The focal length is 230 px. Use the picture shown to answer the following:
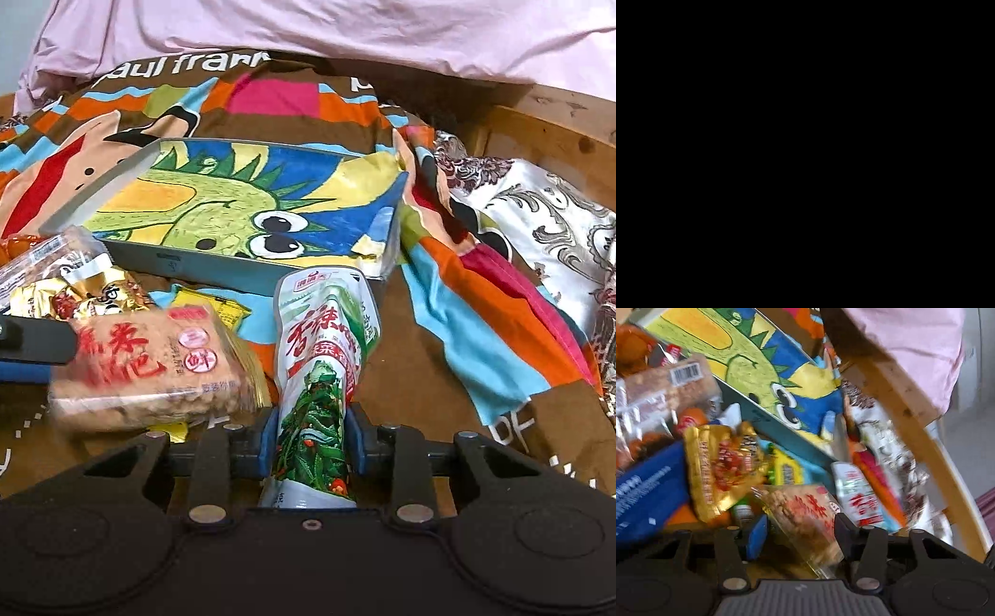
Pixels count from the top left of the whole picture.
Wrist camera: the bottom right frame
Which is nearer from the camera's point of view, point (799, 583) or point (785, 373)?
point (799, 583)

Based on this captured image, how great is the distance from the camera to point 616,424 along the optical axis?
0.300ft

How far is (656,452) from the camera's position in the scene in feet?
0.36

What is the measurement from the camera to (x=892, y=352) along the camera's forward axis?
2.160ft

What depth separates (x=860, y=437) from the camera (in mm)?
453

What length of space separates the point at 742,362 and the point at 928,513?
1.374ft

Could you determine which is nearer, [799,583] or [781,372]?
[799,583]

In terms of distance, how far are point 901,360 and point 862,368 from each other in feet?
0.48

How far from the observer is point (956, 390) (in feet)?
4.91

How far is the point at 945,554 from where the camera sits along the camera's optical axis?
74 millimetres

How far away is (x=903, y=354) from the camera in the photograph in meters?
0.67

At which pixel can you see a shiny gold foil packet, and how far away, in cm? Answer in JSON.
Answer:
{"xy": [720, 471], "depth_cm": 14.8}

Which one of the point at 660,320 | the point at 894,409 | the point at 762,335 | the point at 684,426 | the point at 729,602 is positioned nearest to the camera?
the point at 729,602

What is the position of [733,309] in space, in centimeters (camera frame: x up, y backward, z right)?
(27.1, -32.1, -12.7)

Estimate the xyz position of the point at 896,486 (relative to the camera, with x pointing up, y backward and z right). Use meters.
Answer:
(-0.049, -0.422, 0.180)

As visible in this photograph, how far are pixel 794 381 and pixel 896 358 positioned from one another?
0.47 meters

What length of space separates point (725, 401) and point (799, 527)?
0.15 meters

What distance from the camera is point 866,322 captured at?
59.9 cm
